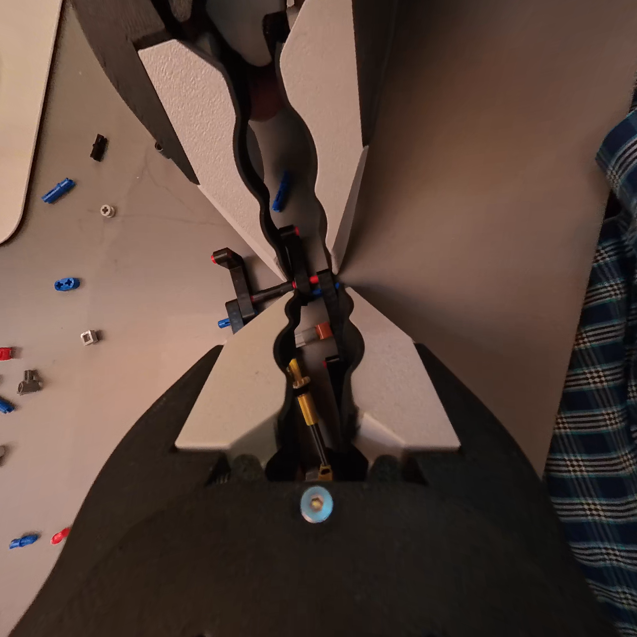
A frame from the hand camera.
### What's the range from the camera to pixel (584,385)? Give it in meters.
0.137 meters.

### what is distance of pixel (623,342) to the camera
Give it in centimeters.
13.5 centimeters.

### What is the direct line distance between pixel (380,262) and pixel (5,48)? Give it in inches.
12.0 inches.

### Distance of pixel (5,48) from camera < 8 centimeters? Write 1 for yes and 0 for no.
0

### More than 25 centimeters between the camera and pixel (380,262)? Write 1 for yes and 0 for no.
0

